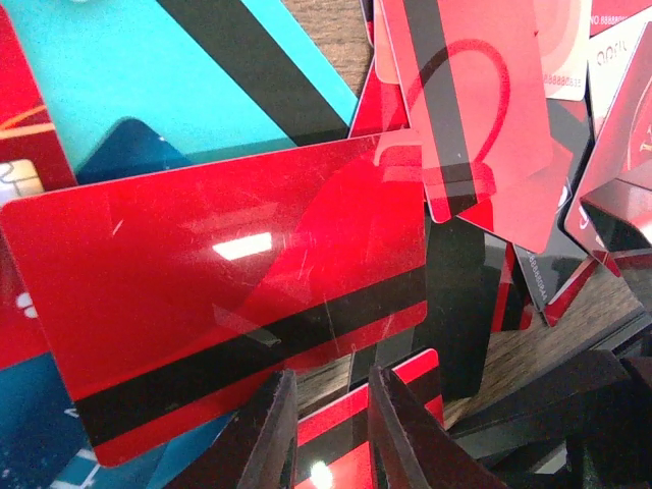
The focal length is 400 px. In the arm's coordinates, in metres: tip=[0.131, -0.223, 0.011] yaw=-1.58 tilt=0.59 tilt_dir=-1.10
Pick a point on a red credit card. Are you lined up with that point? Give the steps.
Red credit card: pixel (207, 277)
Spot straight below the gripper: (319, 381)
Gap right in the picture: about -0.026 m
Gap up in the picture: about 0.032 m
Picture right, in the arm's axes = (cos(yaw), sin(yaw)) = (cos(-1.58), sin(-1.58)) = (-0.009, -1.000)
Picture up, in the arm's axes = (-sin(yaw), cos(yaw)) = (1.000, -0.009)
Move = gap right * picture right + gap up * picture up = -0.026 * (-0.009, -1.000) + 0.032 * (1.000, -0.009) = (0.032, 0.026) m
New position = tip + move = (0.131, -0.223) + (0.032, 0.026) = (0.163, -0.197) m
Distance to move = sqrt(0.032^2 + 0.026^2) = 0.041 m
Lined up (within 0.02 m)? 0.041 >= 0.02, so no
